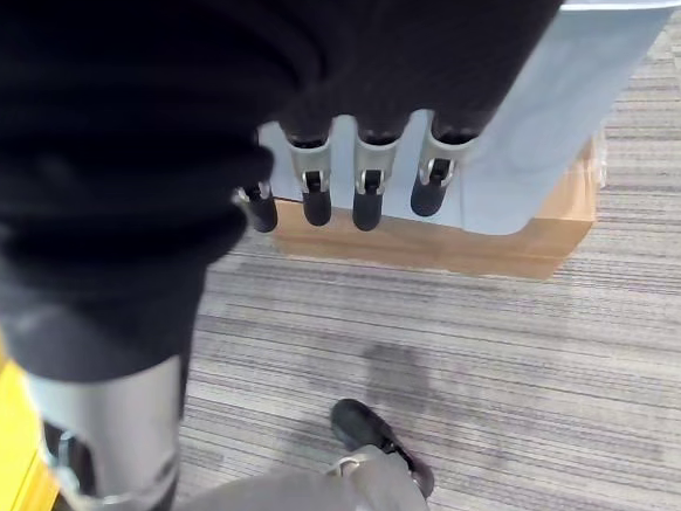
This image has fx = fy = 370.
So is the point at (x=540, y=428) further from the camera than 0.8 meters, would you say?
no
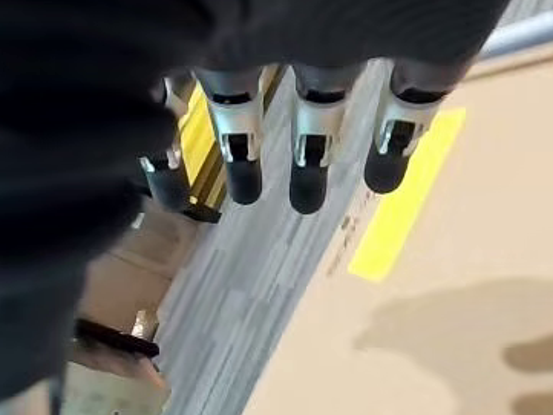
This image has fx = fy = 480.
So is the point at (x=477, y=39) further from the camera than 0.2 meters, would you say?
no
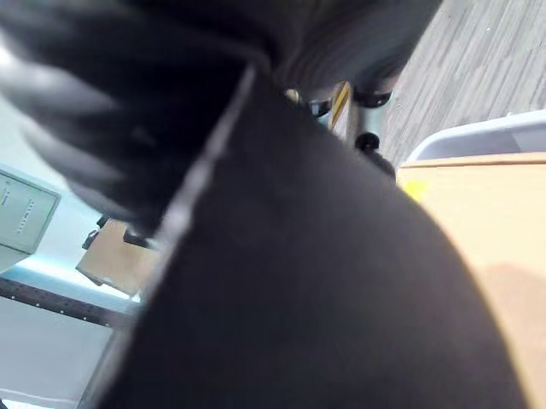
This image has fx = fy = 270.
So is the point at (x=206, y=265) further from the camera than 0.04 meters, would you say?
yes
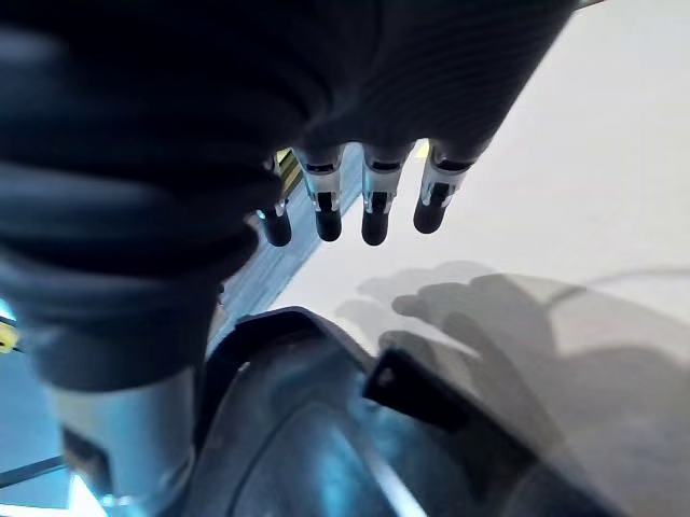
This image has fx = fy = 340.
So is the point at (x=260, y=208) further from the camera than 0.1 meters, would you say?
no
